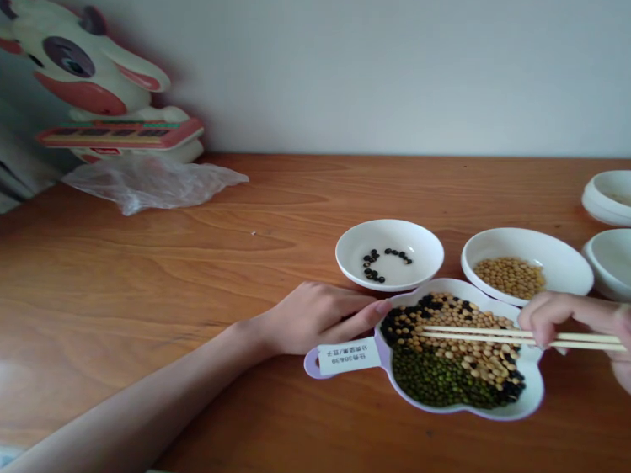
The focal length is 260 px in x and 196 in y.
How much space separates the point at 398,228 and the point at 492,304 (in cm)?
14.2

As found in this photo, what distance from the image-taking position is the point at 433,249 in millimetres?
274

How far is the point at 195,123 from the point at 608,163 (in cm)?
76.5

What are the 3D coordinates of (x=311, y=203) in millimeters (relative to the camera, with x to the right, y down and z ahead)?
(-4, -72, 438)

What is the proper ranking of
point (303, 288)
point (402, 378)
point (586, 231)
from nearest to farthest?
point (402, 378) < point (303, 288) < point (586, 231)

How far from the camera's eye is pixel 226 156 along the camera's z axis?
23.04 inches

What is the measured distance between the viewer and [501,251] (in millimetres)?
288

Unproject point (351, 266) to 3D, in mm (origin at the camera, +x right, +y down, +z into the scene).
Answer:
(44, 47, 309)

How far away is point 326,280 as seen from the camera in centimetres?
32.5

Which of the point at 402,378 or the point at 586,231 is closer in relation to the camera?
the point at 402,378

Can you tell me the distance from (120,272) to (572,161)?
0.768 metres

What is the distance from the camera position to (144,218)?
480mm

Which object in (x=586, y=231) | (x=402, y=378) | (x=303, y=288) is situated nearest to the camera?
(x=402, y=378)

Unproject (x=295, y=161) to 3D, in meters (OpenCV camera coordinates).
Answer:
(-0.036, -0.203, 0.541)

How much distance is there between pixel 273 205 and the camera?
0.451 m

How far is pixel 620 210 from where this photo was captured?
277mm

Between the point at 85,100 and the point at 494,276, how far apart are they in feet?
2.344

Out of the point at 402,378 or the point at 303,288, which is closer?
the point at 402,378

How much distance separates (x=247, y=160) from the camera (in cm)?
56.5

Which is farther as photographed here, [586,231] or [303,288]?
[586,231]

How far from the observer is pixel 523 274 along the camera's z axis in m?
0.270

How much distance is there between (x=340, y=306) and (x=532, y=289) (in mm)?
214

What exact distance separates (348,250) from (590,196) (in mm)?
347
